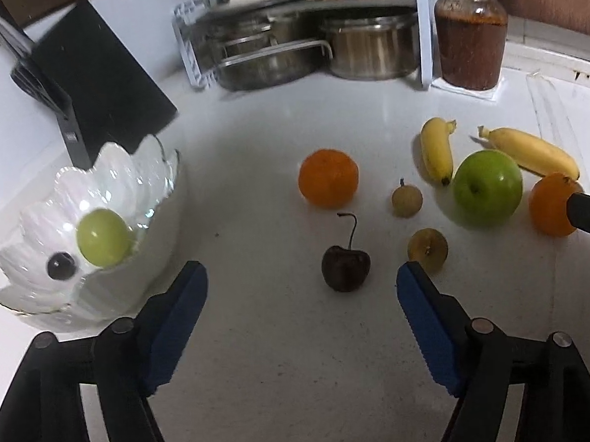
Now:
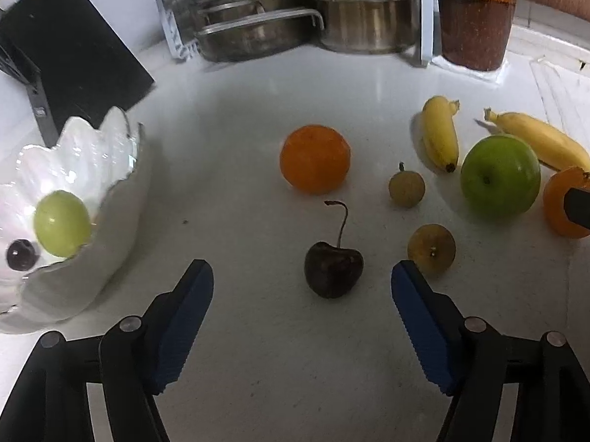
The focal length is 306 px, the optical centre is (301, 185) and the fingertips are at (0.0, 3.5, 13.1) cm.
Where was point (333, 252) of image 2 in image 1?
[345, 253]
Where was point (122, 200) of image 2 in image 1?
[166, 215]
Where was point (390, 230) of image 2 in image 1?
[394, 235]
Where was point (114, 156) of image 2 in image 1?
[149, 178]
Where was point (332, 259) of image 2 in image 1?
[344, 259]
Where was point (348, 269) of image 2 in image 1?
[358, 267]
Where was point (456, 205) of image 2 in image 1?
[450, 212]
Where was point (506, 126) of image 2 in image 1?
[498, 141]
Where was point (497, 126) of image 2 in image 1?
[489, 141]
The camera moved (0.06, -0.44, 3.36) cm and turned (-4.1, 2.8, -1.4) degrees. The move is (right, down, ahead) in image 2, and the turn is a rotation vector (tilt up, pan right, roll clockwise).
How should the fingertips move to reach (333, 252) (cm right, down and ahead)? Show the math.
Same point in image 1: (345, 253)
Lens distortion: small
Without the rotation = (345, 253) rotated by (4.1, -2.8, 1.4) degrees = (328, 231)
Disparity in y = 231 - 252 = -21 px
Pixels from centre = 231 - 185 = 46 px
Depth = (focal length * move down - pixels from centre * move ahead) / disparity = (306 * (-0.44) - 46 * 3.36) / (-21) = (-134.64 - 154.56) / (-21) = -289.2 / (-21) = 13.8 cm
Right of the camera = (x - centre x) * depth / focal length = (333 - 301) * 13.8 / 306 = 1.4 cm
Down from the camera = (y - centre y) * depth / focal length = (252 - 185) * 13.8 / 306 = 3.0 cm
Offset = (right, down, depth) - fingertips = (1.4, 3.0, 13.8) - (0.0, 3.5, 13.1) = (1.4, -0.5, 0.7) cm
Between the fingers? maybe
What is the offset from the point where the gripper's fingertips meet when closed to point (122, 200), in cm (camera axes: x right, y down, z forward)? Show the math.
Same point in image 1: (166, 215)
Lens distortion: too large to triangulate
Depth by eye ≈ 14.3 cm
Right of the camera ≈ -9.6 cm
Down from the camera ≈ 0.8 cm
Offset = (right, down, depth) - fingertips = (-9.6, 0.8, 14.3) - (0.0, 3.5, 13.1) = (-9.6, -2.7, 1.2) cm
Between the fingers? no
